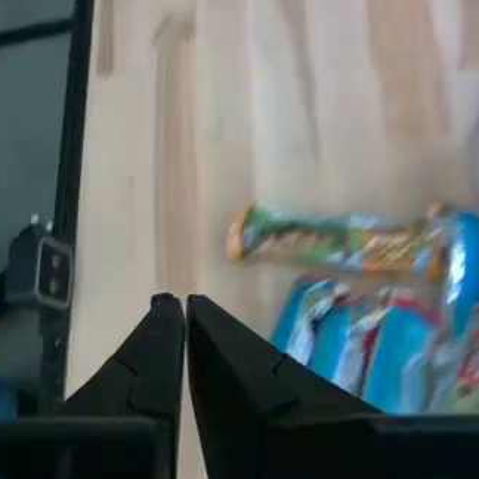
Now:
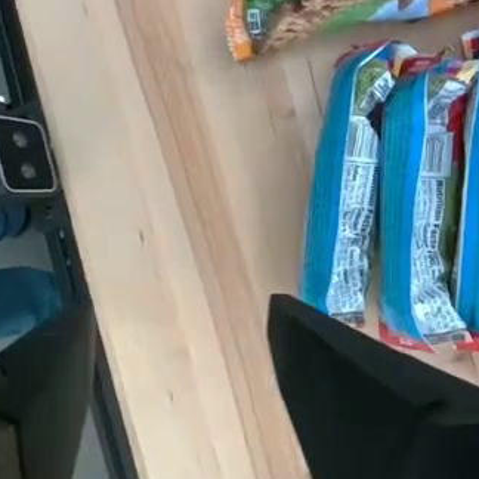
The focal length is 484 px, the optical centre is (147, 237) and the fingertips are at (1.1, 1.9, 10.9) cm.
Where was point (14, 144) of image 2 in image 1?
[50, 265]
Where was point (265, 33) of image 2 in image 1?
[253, 246]
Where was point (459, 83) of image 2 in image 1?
[370, 321]
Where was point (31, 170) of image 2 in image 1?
[56, 286]
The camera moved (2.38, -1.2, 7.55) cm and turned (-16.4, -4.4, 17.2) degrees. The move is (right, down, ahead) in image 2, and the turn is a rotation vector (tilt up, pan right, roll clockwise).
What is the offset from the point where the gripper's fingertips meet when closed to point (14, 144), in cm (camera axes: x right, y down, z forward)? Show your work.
Match in image 1: (50, 265)
Lens distortion: small
With the camera's turn undone = (50, 265) rotated by (16.4, 4.4, -17.2) degrees = (78, 149)
Disparity in x = 78 - 14 = 64 px
Pixels from centre = 78 - 147 = -69 px
Depth = (focal length * move right - pixels from centre * move ahead) / disparity = (484 * 2.38 - (-69) * 7.55) / 64 = (1151.92 - (-520.95)) / 64 = 1672.87 / 64 = 26.1 cm
Right of the camera = (x - centre x) * depth / focal length = (14 - 147) * 26.1 / 484 = -7.2 cm
Down from the camera = (y - centre y) * depth / focal length = (144 - 237) * 26.1 / 484 = -5.0 cm
Offset = (right, down, depth) - fingertips = (-7.2, -5.0, 26.1) - (1.1, 1.9, 10.9) = (-8.3, -6.9, 15.2) cm
Between the fingers? no
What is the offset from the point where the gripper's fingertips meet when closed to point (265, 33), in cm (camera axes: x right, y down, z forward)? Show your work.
Match in image 1: (253, 246)
Lens distortion: small
With the camera's turn undone = (253, 246) rotated by (16.4, 4.4, -17.2) degrees = (274, 65)
Disparity in y = 65 - 33 = 32 px
Pixels from centre = 65 - 237 = -172 px
Depth = (focal length * move down - pixels from centre * move ahead) / disparity = (484 * (-1.2) - (-172) * 7.55) / 32 = (-580.8 - (-1298.6)) / 32 = 717.8 / 32 = 22.4 cm
Right of the camera = (x - centre x) * depth / focal length = (265 - 147) * 22.4 / 484 = 5.5 cm
Down from the camera = (y - centre y) * depth / focal length = (33 - 237) * 22.4 / 484 = -9.4 cm
Offset = (right, down, depth) - fingertips = (5.5, -9.4, 22.4) - (1.1, 1.9, 10.9) = (4.4, -11.3, 11.5) cm
Between the fingers? no
